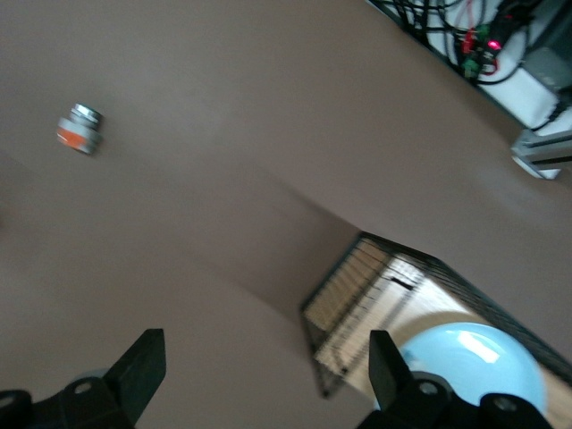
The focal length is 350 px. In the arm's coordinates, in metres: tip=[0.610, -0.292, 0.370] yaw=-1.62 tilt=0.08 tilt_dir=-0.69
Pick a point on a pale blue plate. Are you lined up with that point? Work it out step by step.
Pale blue plate: pixel (481, 361)
Where the gripper would land: (271, 253)
Error right in the image ~ 0.235 m
Error up in the image ~ -0.108 m
Image right, in the arm's axes = (cos(yaw), sin(yaw)) = (cos(-1.62), sin(-1.62)) = (-0.049, -0.999)
Image up, in the arm's axes = (-sin(yaw), cos(yaw)) = (0.999, -0.049)
Move = error right * image right + error up * image up = 0.235 * (-0.049, -0.999) + (-0.108) * (0.999, -0.049) = (-0.119, -0.229) m
New position = tip + move = (0.610, -0.292) + (-0.119, -0.229) = (0.491, -0.521) m
Distance to move = sqrt((-0.119)**2 + (-0.229)**2) = 0.258 m
Lined up (within 0.02 m)? 0.258 >= 0.02, so no
